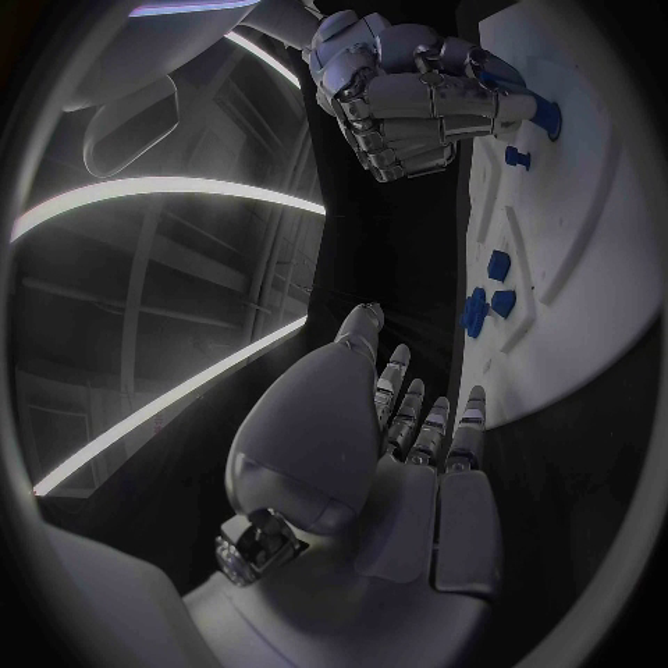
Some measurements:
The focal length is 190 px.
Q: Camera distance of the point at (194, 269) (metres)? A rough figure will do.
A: Approximately 1.55 metres
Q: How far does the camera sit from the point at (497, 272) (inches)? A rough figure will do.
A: Approximately 4 inches
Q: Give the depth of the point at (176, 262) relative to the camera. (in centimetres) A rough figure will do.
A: Approximately 138 centimetres
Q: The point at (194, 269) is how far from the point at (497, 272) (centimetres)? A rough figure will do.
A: Approximately 218 centimetres
